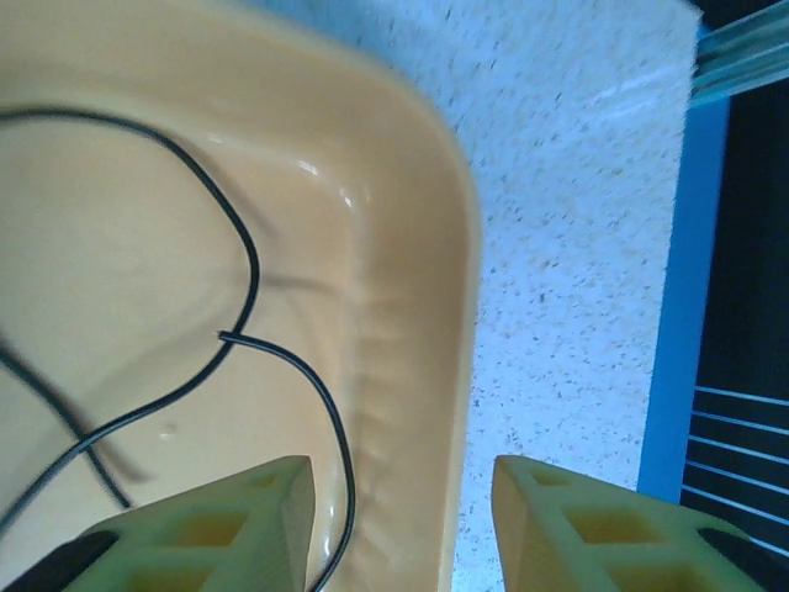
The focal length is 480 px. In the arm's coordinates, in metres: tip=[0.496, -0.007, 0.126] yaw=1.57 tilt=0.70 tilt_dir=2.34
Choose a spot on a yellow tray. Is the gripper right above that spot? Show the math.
Yellow tray: pixel (451, 371)
Spot straight below the gripper: (257, 394)
Gap right in the picture ~ 0.047 m
Gap up in the picture ~ 0.012 m
Picture right, in the arm's axes = (cos(yaw), sin(yaw)) = (cos(1.57), sin(1.57)) = (0.001, 1.000)
Picture up, in the arm's axes = (-sin(yaw), cos(yaw)) = (-1.000, 0.001)
Move = gap right * picture right + gap up * picture up = 0.047 * (0.001, 1.000) + 0.012 * (-1.000, 0.001) = (-0.012, 0.047) m
Goal = tip + move = (0.496, -0.007) + (-0.012, 0.047) = (0.484, 0.040) m
Length of the move = sqrt((-0.012)**2 + 0.047**2) = 0.049 m
Lined up (within 0.02 m)? 0.049 >= 0.02, so no
